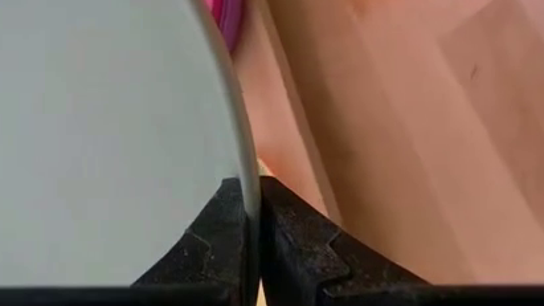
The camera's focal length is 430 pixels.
farther item, the spot at pixel [232, 183] vs the spot at pixel [148, 256]: The spot at pixel [148, 256]
distance from camera to the spot at pixel [160, 176]: 12.6 cm
direct distance the spot at pixel [534, 70]–the spot at pixel [543, 252]: 9.5 cm
the spot at pixel [8, 106] depth (from camera): 14.7 cm
depth to the spot at pixel [534, 70]: 24.2 cm
3D distance between the spot at pixel [232, 183] and the spot at pixel [160, 176]: 3.8 cm
camera-to-spot at pixel [543, 252] distance: 24.4 cm
the spot at pixel [391, 204] camera distance: 31.7 cm
